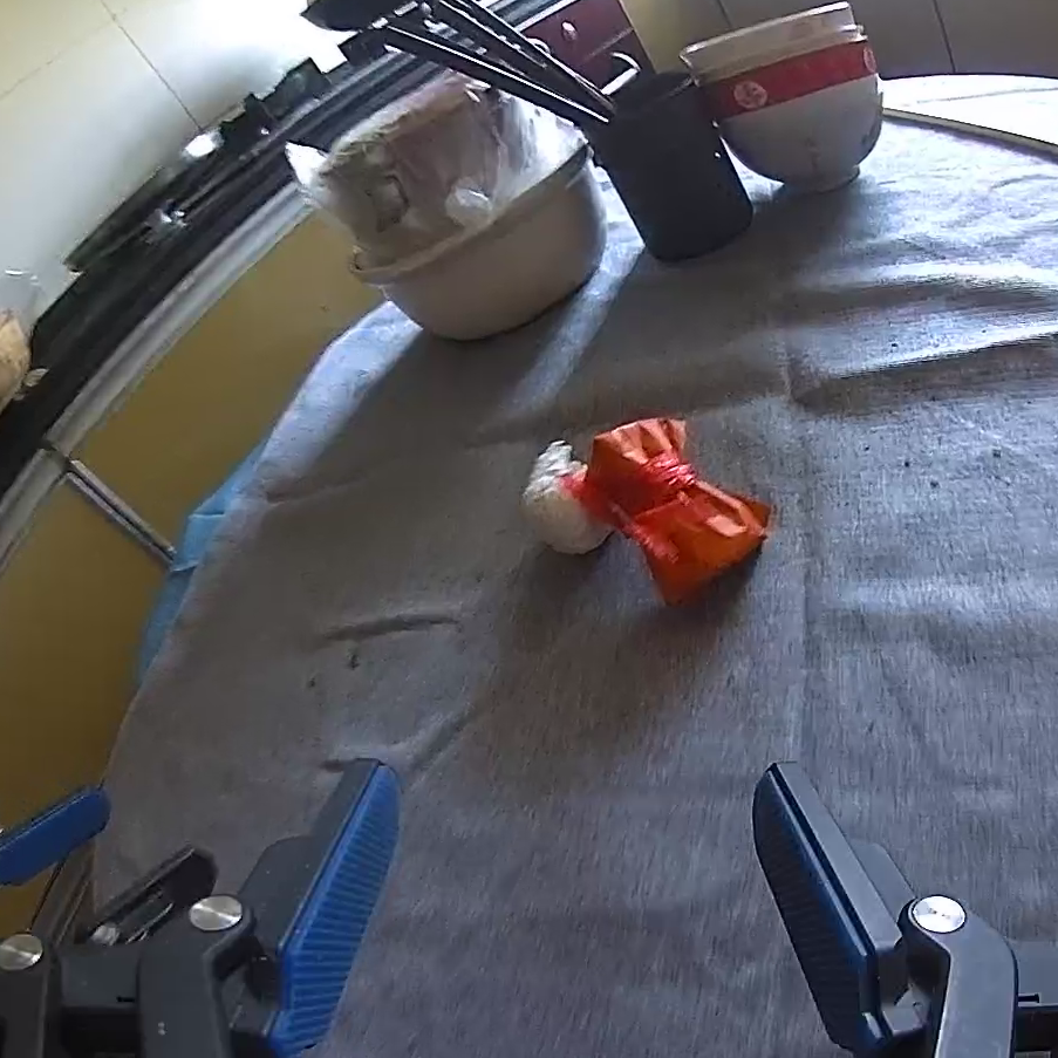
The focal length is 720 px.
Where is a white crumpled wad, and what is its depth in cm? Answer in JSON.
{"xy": [564, 512], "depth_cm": 26.8}
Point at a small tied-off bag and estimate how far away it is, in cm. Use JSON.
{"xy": [681, 518], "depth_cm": 24.0}
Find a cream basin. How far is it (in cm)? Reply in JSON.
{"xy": [493, 248], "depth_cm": 38.0}
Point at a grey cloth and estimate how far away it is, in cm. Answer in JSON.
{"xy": [1025, 694], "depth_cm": 17.7}
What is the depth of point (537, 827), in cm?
22.9
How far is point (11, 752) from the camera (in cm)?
46.3
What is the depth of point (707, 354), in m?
0.334
